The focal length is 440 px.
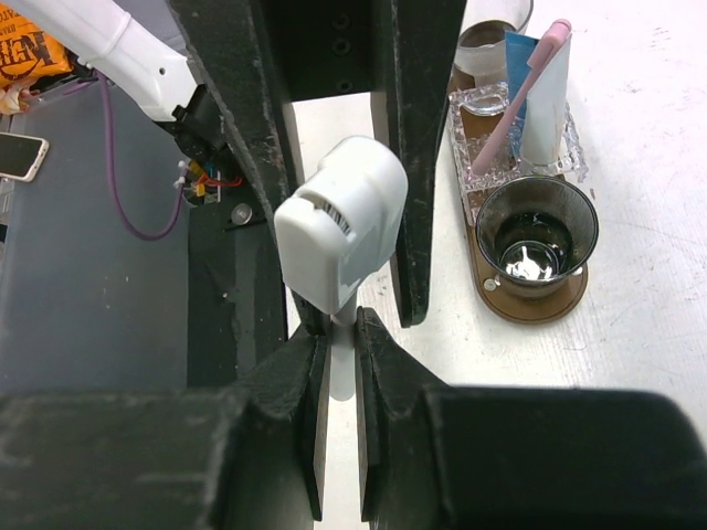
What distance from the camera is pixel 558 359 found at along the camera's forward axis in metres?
0.401

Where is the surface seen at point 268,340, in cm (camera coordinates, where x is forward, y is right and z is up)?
(50.4, -9.5, -8.9)

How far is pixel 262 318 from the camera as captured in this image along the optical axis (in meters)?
0.516

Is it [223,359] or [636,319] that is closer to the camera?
[636,319]

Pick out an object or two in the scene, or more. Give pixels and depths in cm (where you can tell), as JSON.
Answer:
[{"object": "pink toothbrush", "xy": [515, 105], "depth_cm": 33.6}, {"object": "brown tray", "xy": [530, 313], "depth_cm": 39.6}, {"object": "dark glass cup", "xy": [536, 234]}, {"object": "blue-and-white toothpaste", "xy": [547, 99], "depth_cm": 29.7}]

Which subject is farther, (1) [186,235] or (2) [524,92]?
(1) [186,235]

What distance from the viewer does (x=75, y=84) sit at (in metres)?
0.791

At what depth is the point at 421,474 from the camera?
4.1 centimetres

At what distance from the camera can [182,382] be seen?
1.724 feet

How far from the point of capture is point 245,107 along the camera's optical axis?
0.284ft

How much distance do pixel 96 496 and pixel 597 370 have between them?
0.439m

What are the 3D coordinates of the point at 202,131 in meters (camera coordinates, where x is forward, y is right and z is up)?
(0.470, -0.161, 0.143)

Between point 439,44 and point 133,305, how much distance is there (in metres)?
0.603

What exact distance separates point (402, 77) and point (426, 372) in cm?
6.0

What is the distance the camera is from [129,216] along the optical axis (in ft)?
2.104

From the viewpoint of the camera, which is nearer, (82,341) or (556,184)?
(556,184)

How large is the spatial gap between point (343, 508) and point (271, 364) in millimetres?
398

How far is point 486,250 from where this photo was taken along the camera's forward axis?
0.328 meters
